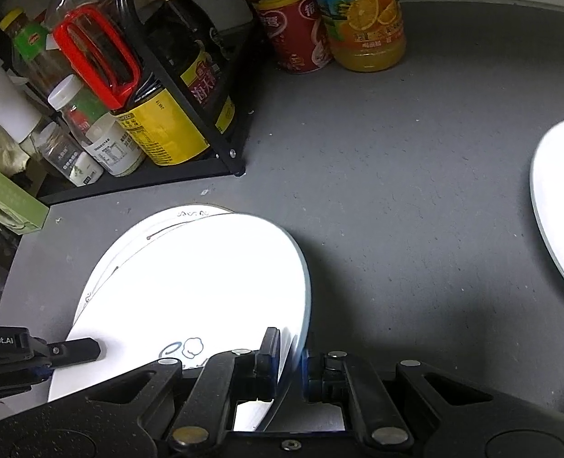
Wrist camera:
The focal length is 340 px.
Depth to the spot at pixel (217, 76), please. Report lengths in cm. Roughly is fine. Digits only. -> 28
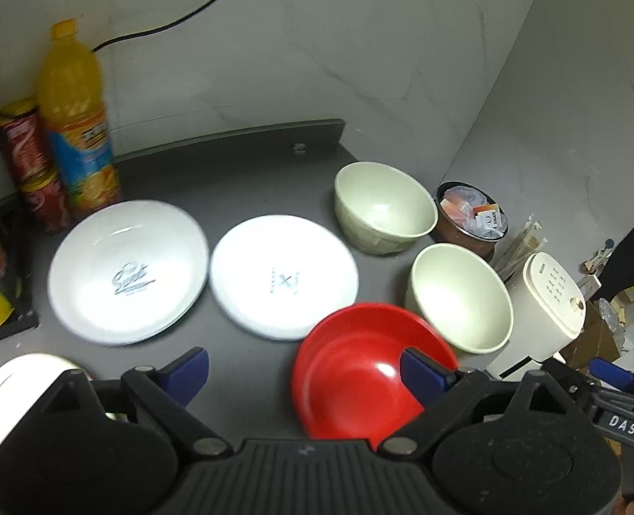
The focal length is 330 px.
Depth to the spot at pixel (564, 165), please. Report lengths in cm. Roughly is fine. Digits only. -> 69
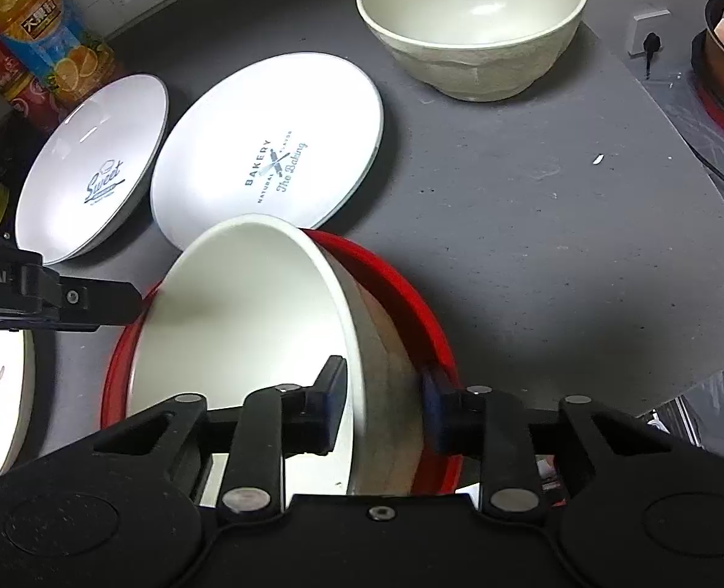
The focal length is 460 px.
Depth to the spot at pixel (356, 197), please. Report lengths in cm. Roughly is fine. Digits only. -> 28
